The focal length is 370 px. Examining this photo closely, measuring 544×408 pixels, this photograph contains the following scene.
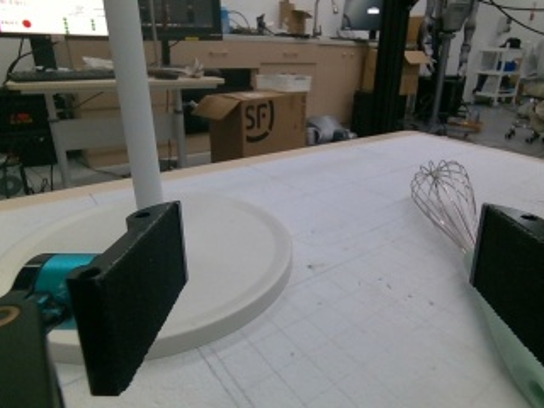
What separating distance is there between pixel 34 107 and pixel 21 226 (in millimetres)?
2443

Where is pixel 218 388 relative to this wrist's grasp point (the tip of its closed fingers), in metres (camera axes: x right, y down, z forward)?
(-0.042, 0.084, 0.071)

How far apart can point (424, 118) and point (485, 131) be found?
65.5 cm

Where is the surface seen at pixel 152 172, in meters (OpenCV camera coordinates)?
(-0.083, -0.022, 0.261)

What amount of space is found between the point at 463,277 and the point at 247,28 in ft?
9.771

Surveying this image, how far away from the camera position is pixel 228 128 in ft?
6.289

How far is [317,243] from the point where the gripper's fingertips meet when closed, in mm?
214

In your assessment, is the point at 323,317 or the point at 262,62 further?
the point at 262,62

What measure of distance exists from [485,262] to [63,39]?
191.8cm

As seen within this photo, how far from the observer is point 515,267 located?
0.262ft

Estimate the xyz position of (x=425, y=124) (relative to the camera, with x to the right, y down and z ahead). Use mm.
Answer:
(1454, -746, 3400)

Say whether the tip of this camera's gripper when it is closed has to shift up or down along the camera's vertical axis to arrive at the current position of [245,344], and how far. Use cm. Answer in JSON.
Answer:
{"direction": "down", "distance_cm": 7.3}

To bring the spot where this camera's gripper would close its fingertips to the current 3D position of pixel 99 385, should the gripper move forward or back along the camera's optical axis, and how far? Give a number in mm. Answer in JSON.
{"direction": "back", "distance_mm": 45}

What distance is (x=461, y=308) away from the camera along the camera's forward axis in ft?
0.786

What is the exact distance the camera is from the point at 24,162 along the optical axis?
236.2 centimetres

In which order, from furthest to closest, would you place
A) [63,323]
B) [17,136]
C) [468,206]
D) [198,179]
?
[17,136] > [198,179] > [468,206] > [63,323]

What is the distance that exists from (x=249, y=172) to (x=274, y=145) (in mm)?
1541

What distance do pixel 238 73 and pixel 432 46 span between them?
1.862m

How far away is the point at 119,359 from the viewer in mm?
68

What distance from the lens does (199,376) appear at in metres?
0.192

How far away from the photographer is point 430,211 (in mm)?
387

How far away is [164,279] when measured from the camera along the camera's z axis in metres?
0.088

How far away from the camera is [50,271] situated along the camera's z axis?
0.077m

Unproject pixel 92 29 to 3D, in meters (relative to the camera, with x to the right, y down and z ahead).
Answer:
(-0.767, -0.748, 1.619)

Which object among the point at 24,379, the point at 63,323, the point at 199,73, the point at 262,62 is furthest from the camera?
the point at 262,62

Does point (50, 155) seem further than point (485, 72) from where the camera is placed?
No

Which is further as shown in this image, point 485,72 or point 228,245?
point 485,72
